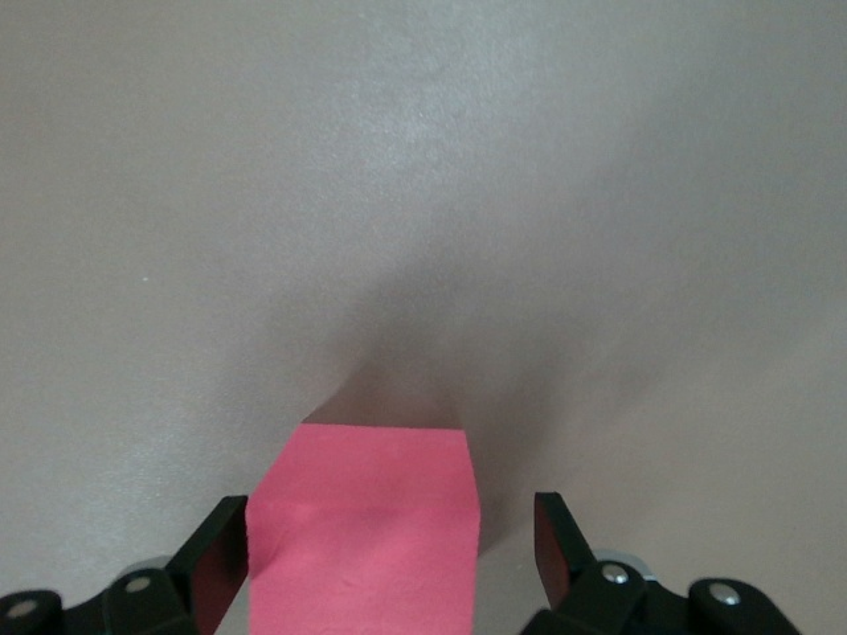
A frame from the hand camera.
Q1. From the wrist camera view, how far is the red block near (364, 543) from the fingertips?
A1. Around 0.036 m

